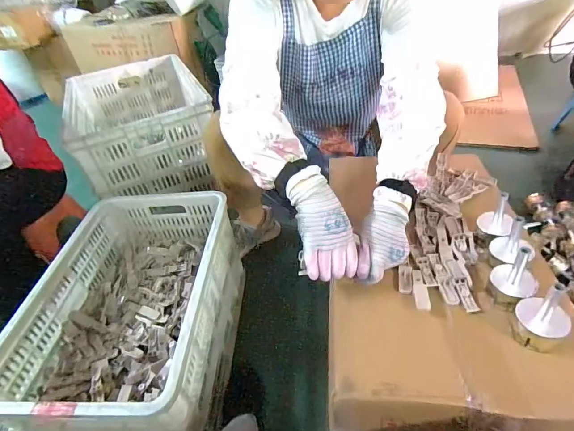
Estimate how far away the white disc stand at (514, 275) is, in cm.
49.6
